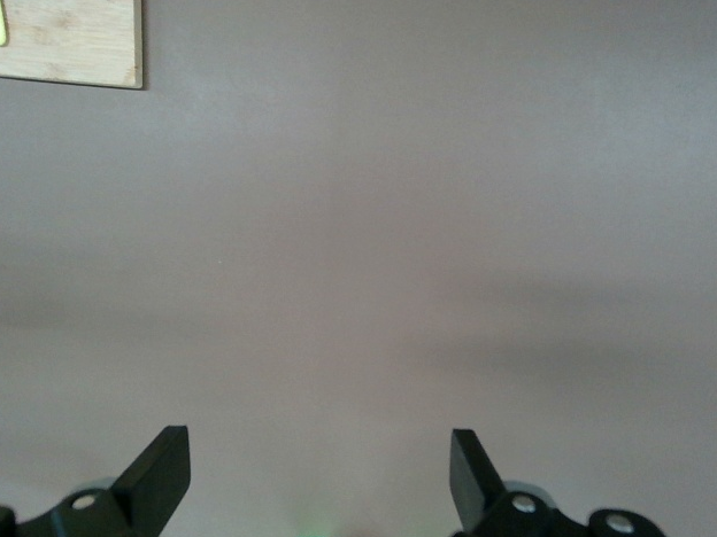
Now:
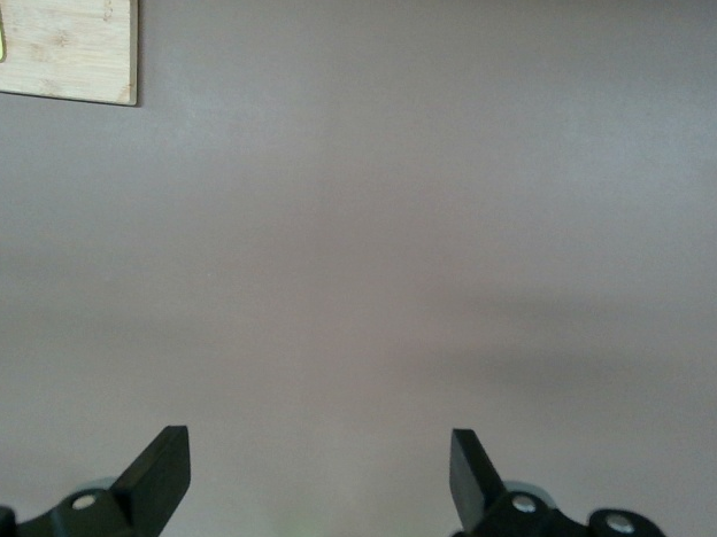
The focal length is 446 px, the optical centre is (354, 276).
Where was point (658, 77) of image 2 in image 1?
[691, 46]
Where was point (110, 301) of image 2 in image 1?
[121, 289]
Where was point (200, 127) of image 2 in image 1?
[208, 110]
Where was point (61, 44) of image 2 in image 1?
[64, 25]
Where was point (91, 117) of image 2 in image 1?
[97, 101]
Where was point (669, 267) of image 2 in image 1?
[698, 250]
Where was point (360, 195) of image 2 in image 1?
[373, 178]
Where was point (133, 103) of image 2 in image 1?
[139, 86]
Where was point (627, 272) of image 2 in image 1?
[653, 255]
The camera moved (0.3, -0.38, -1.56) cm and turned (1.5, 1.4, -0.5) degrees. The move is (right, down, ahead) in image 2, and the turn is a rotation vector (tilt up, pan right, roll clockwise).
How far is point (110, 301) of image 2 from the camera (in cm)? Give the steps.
Same point in image 1: (121, 289)
Lens distortion: small
With the camera's turn undone = (121, 289) rotated by (-1.5, -1.4, 0.5) degrees = (107, 299)
Shift in x = 107 - 110 = -3 px, too small to triangulate
Depth by eye ≈ 60.0 cm
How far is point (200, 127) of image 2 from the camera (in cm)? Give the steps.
Same point in image 1: (208, 110)
Lens distortion: small
With the camera's turn undone = (208, 110) rotated by (-1.5, -1.4, 0.5) degrees = (199, 121)
Shift in y = 121 - 127 = -6 px, too small to triangulate
Depth by eye ≈ 54.9 cm
